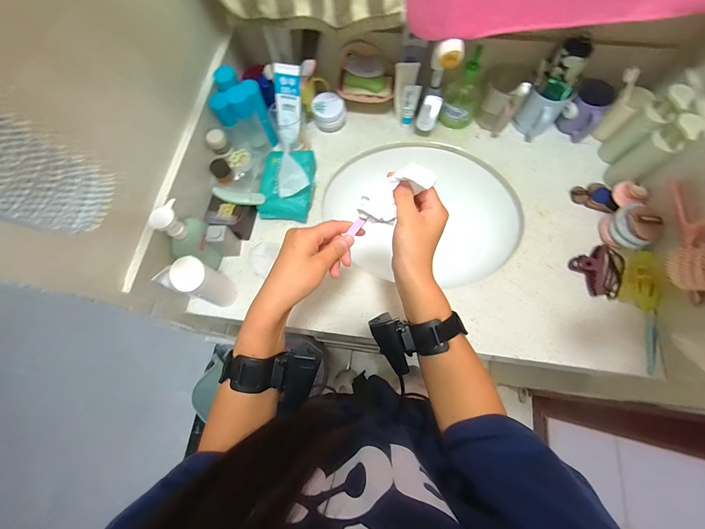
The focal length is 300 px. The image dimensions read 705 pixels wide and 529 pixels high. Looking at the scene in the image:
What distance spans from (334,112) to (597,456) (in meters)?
1.220

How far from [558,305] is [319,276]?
50.2 cm

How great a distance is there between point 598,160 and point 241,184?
78.2 cm

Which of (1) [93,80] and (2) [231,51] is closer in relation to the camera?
(1) [93,80]

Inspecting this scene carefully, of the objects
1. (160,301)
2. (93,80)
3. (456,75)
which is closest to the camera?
(93,80)

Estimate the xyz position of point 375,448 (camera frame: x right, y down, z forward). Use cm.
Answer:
(2.0, 16.0, 26.1)

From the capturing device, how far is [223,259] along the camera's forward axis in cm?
61.7

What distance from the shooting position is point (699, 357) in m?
0.424

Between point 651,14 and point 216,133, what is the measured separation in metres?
0.696

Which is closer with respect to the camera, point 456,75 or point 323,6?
point 323,6

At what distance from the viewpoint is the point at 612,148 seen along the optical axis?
64.2 cm

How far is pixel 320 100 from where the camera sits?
0.682m

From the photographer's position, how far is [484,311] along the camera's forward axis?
1.857 feet

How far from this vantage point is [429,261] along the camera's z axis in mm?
329

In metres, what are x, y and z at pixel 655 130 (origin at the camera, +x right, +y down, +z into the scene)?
(0.550, -0.243, 0.543)

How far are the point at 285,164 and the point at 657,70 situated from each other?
0.758 m

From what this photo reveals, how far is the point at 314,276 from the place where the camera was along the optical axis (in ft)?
1.022

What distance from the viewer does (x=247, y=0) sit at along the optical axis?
0.461m

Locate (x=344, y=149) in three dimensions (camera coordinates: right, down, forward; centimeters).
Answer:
(-1.9, -27.4, 71.1)

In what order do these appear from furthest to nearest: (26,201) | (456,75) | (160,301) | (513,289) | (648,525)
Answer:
(648,525) → (456,75) → (513,289) → (160,301) → (26,201)

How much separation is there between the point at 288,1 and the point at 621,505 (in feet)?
4.527

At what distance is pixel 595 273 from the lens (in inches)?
22.14
